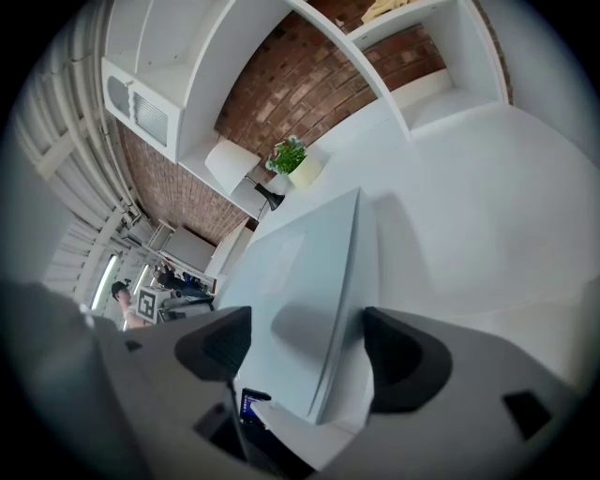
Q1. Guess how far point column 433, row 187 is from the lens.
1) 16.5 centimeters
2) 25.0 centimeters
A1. 1)

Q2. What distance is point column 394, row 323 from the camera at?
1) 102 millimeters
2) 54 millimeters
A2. 2)

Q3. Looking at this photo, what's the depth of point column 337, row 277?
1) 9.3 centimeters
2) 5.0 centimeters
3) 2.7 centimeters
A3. 1)

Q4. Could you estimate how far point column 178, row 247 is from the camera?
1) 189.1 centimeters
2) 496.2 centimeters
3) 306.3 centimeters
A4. 1)

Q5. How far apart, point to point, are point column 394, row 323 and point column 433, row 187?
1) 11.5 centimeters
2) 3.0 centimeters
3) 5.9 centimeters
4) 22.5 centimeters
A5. 4)

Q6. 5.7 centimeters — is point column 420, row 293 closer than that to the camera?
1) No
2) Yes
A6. 1)

